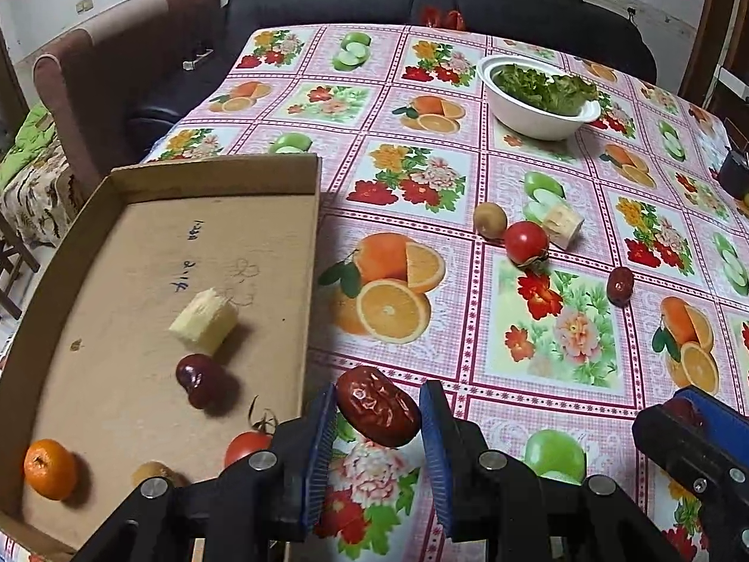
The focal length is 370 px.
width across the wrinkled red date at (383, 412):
19 millimeters
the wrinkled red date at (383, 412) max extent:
31 millimeters
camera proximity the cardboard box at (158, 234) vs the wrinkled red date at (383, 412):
the wrinkled red date
